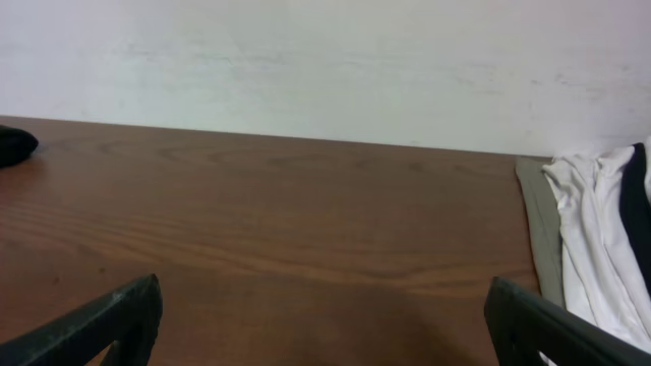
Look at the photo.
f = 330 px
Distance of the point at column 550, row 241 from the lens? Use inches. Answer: Around 14.6in.
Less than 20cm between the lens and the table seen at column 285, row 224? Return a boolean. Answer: False
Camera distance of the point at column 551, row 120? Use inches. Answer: Around 21.8in.
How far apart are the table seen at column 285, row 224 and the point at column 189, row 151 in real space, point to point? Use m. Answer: Around 0.264m.
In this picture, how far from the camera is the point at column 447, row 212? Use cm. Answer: Around 42.8cm.
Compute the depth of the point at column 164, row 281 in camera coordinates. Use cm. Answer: Around 31.5cm.
